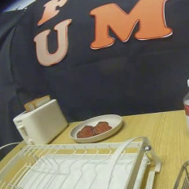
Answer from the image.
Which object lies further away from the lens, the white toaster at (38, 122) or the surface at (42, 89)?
the surface at (42, 89)
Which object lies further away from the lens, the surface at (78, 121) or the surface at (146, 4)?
the surface at (78, 121)
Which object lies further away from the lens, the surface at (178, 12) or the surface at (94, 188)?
the surface at (178, 12)
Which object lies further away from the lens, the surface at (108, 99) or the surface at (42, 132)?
the surface at (108, 99)
